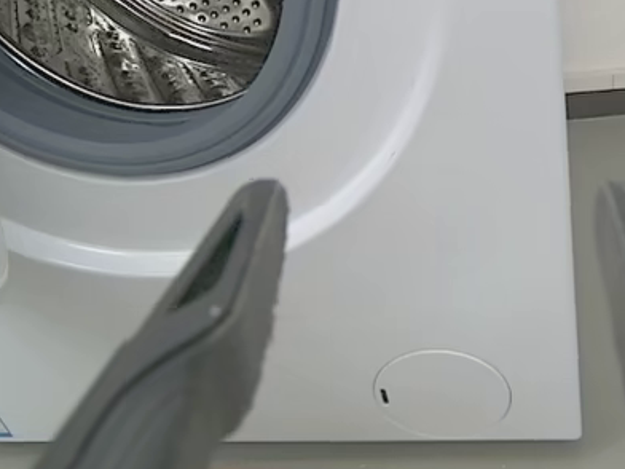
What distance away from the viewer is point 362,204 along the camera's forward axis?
55.1 centimetres

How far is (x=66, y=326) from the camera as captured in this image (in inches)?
27.50

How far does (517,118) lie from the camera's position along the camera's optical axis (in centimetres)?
48.4

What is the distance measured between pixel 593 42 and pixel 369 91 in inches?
25.74

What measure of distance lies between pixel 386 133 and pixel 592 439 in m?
0.362

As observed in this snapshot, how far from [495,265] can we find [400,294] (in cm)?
7.7

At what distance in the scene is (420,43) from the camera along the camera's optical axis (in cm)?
48.4

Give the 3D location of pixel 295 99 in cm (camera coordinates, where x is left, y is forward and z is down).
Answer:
(1.2, 53.7, -9.2)

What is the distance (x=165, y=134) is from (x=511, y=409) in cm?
35.4

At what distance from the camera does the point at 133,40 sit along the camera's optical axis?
2.970 feet

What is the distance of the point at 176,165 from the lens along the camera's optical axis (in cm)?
59.0

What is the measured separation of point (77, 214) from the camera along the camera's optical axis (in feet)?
2.091

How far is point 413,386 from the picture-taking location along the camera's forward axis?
2.172 feet

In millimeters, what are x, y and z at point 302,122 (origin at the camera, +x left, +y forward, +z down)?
(7, 545, -78)

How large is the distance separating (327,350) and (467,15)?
311 mm

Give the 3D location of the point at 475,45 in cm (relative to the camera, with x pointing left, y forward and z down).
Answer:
(-9.7, 45.9, -11.4)

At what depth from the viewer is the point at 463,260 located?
0.565 metres
